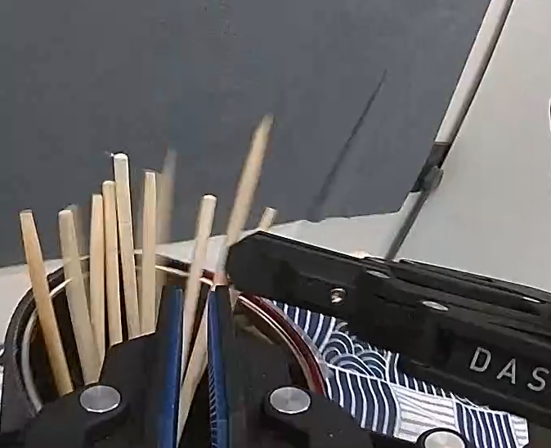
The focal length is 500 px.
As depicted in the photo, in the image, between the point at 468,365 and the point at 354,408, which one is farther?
the point at 354,408

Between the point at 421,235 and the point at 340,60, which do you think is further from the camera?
the point at 421,235

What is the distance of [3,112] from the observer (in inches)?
10.45

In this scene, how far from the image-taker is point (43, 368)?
13.4 centimetres

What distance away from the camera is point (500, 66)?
710 mm

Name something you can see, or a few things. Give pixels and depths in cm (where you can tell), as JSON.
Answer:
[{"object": "round metal holder", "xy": [32, 365], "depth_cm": 12.4}, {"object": "chopstick", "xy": [198, 253]}]

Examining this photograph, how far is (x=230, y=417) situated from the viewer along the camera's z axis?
3.08 inches

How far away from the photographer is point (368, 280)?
132mm

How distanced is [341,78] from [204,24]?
7.46 inches

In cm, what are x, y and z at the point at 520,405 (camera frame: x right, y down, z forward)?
(5.1, 3.7, 8.8)

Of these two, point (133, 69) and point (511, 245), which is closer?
point (133, 69)

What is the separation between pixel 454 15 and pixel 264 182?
33.9cm

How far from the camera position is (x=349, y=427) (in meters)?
0.075

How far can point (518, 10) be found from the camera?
0.672 metres

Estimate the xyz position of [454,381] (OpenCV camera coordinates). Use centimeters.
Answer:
(3.9, 3.3, 9.8)

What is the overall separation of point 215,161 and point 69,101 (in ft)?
0.517

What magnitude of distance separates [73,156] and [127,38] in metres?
0.091

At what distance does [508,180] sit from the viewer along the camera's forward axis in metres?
0.728
